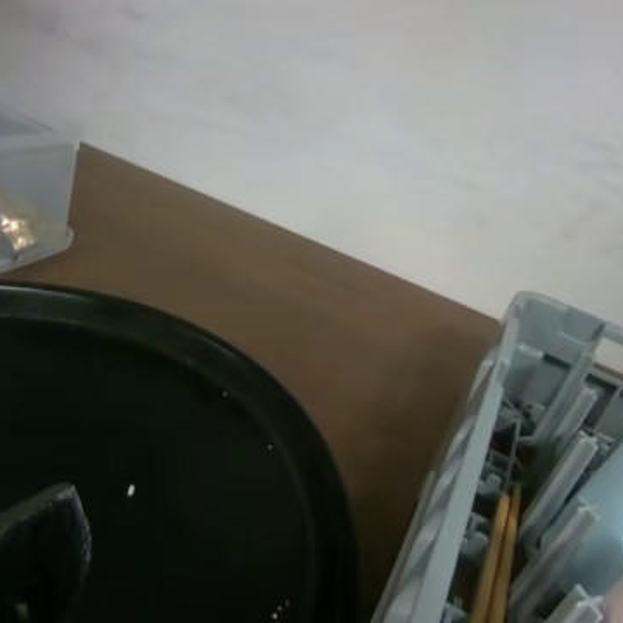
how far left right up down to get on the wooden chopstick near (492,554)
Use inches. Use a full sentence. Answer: For the TCP to aim directly at the wooden chopstick near (492,554), the required in-plane correction is 2.9in right and 6.8in down.
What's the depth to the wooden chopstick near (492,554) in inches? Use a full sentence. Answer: From the lens, the wooden chopstick near (492,554) is about 11.8in away.
